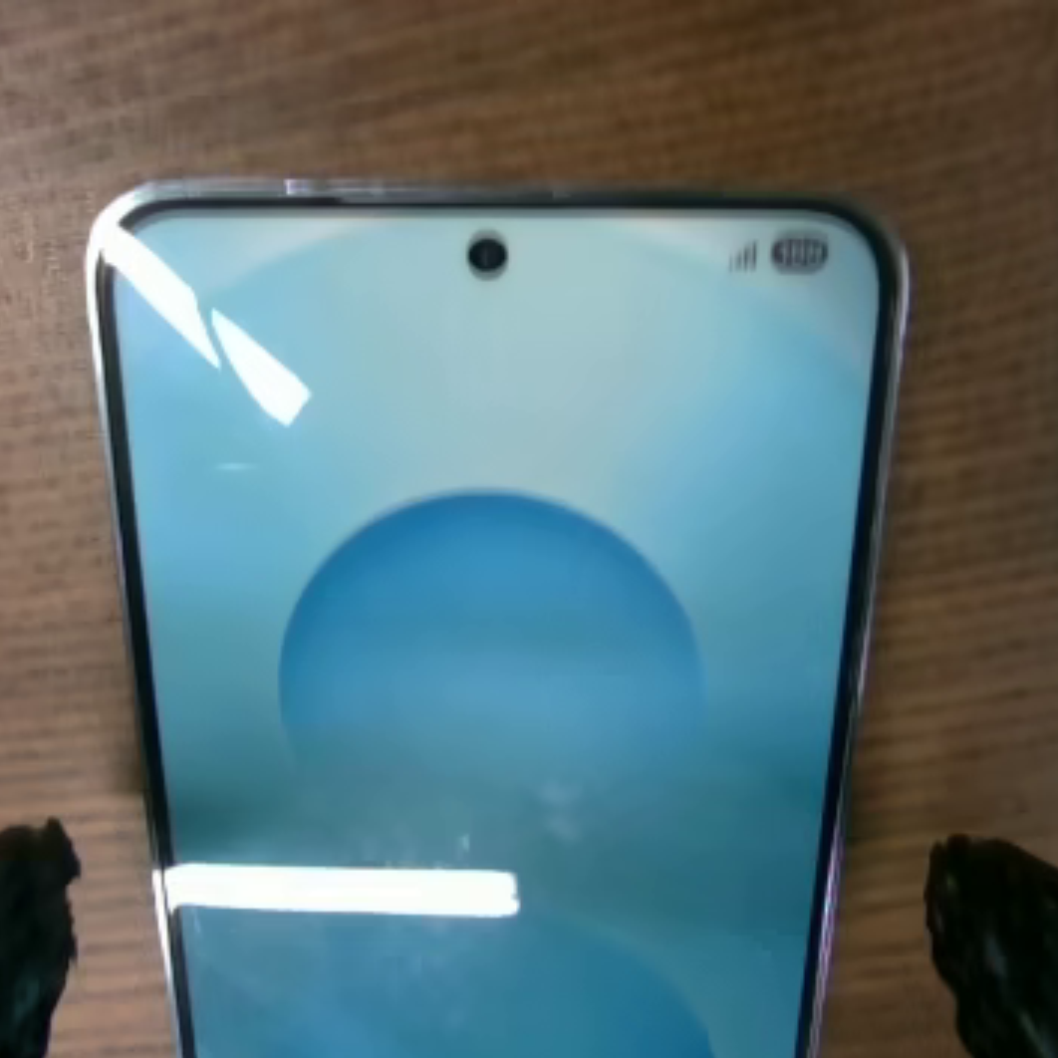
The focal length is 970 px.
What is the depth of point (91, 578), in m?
0.101
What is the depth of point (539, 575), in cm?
9.5
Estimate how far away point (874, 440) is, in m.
0.093
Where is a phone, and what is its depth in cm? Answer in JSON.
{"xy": [500, 407], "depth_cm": 9.0}
